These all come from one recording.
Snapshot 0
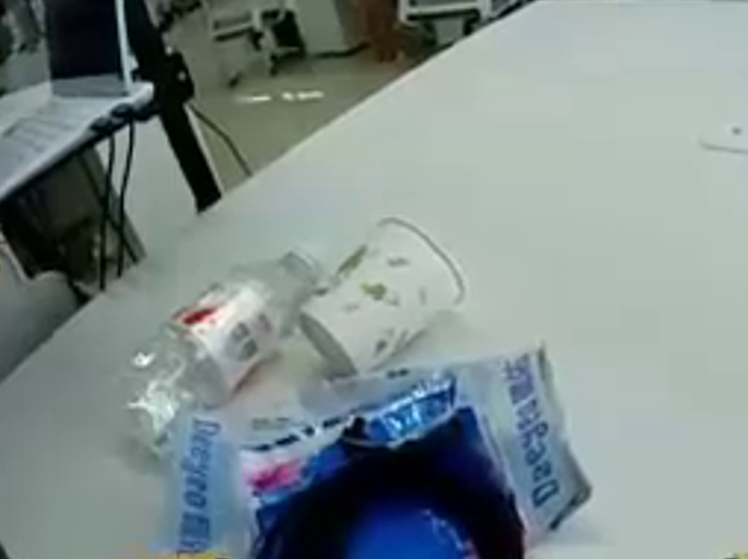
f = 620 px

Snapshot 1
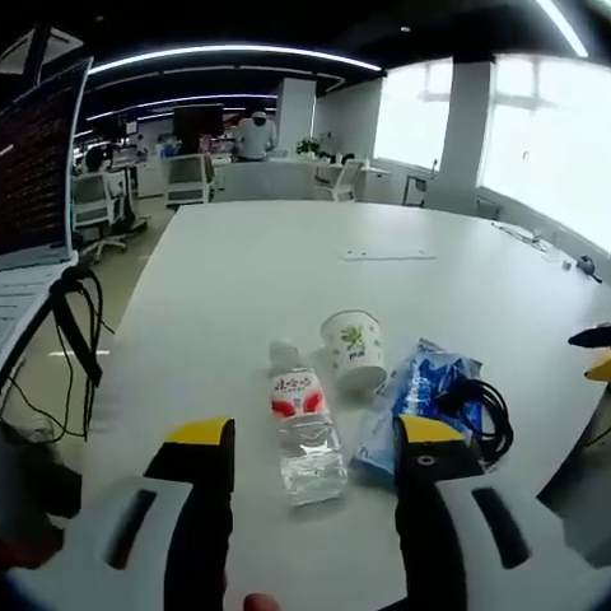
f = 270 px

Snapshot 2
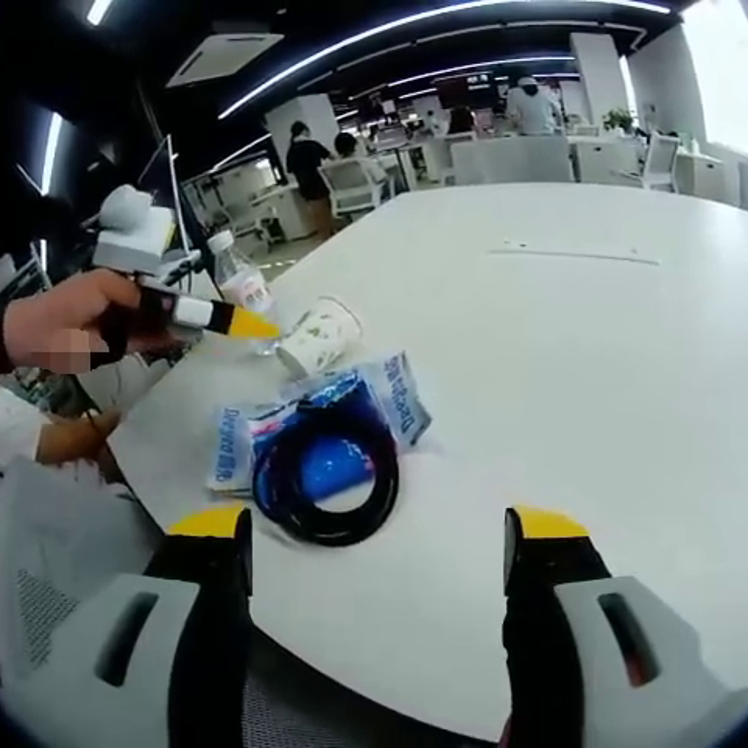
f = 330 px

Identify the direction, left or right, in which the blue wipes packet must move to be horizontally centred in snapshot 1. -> Left.
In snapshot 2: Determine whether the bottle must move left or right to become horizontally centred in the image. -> Right.
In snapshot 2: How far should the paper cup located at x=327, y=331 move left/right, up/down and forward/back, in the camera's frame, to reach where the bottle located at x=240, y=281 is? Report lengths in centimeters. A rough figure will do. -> Left 11 cm, up 7 cm and forward 3 cm.
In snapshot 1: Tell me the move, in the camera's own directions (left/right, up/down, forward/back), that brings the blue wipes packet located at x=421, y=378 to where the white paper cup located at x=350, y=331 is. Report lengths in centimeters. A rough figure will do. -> Left 9 cm, up 6 cm and forward 1 cm.
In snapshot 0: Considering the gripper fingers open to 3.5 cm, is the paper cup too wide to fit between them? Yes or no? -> Yes.
